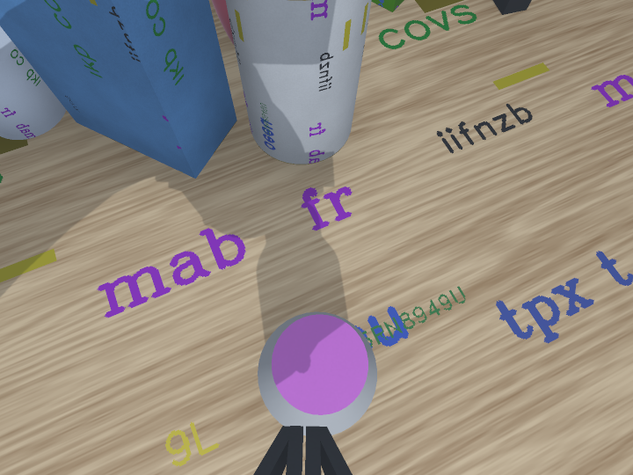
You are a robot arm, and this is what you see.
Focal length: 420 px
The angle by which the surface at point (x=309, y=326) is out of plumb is 90 degrees.
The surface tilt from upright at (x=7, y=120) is 8 degrees.
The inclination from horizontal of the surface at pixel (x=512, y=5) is 90 degrees.
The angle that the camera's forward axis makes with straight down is 23 degrees.
